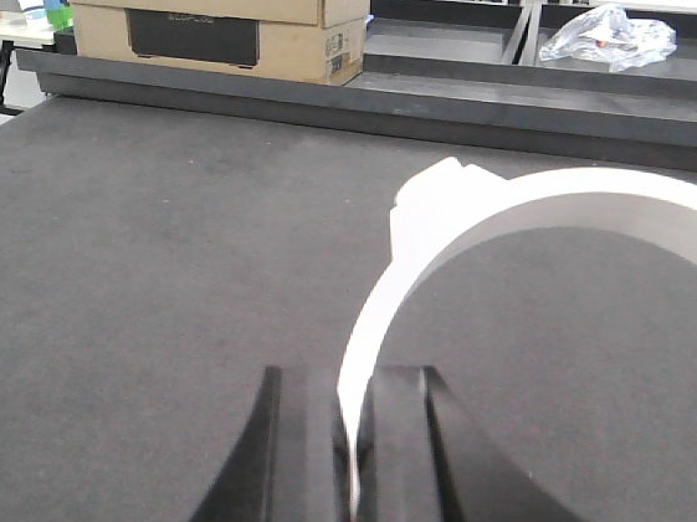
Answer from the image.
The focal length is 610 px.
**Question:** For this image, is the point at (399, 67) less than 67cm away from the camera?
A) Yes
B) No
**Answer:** B

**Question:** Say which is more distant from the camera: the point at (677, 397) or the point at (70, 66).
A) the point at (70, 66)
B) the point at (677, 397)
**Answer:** A

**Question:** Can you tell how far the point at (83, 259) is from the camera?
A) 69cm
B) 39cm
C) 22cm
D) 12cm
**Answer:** A

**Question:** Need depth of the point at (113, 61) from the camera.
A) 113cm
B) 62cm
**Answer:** A

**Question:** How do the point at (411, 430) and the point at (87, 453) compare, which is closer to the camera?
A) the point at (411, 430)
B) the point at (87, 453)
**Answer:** A

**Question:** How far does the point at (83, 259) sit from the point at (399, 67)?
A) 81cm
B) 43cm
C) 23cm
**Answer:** A

